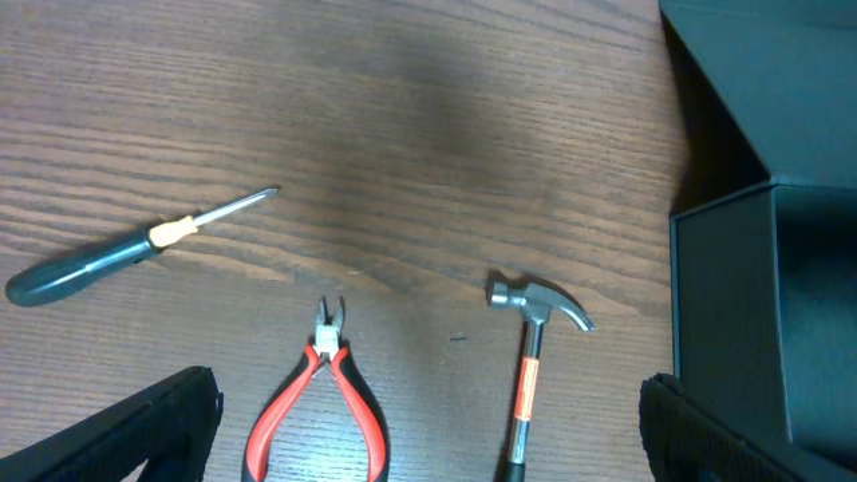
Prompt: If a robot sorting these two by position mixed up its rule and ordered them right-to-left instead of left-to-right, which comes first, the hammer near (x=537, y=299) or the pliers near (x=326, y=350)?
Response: the hammer

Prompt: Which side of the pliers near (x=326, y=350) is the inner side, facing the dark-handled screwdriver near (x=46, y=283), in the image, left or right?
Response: left

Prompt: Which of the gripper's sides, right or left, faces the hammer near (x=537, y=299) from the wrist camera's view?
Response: right

